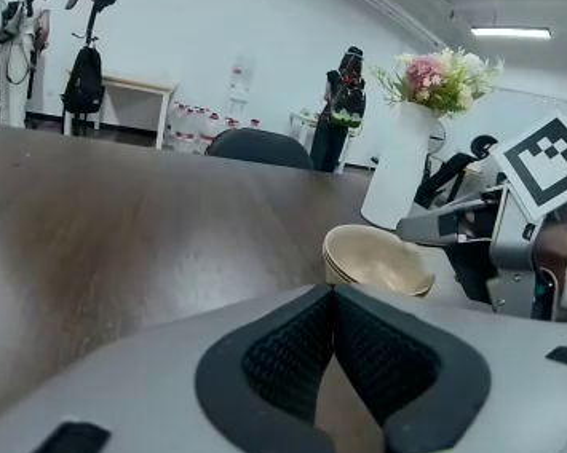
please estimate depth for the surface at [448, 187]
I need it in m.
3.64 m

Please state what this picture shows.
The picture shows a gripper's view across a dark wooden table with stacked beige bowls, a white vase of flowers and another robotic gripper bearing a black-and-white marker.

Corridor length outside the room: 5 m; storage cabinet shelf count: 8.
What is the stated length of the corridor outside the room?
5 m.

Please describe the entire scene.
In the foreground, the dark, textured fingers of a gripper point towards a stack of beige bowls on a brown table. A white vase holding pink, white and yellow flowers stands beyond the bowls, and another mechanical device with a square marker is at the right. The background is a white-walled room with a dark chair, a black backpack, small tables and bottles with red caps.

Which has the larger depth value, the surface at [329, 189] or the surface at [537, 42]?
The surface at [537, 42]

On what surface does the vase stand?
A dark brown wooden table.

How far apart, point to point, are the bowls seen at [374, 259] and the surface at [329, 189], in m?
0.29 m

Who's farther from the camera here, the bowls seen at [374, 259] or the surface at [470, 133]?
The surface at [470, 133]

